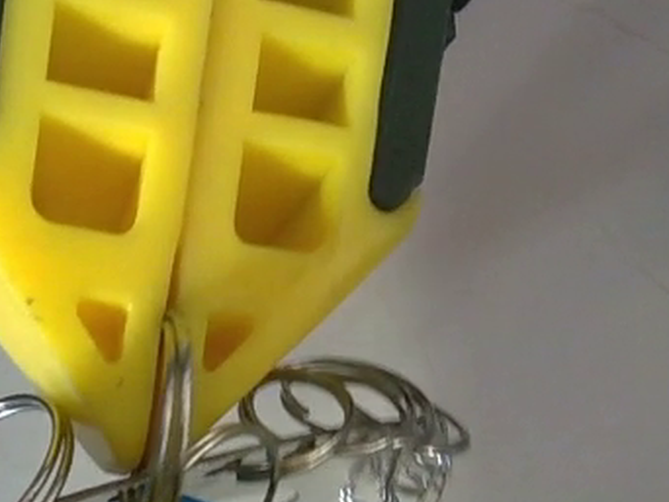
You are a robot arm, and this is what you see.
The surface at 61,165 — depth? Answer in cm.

about 7.4 cm

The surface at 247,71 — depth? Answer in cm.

about 7.9 cm

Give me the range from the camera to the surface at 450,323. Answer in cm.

about 36.7 cm

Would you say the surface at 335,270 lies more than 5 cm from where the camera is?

yes

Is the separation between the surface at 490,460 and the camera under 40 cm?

yes

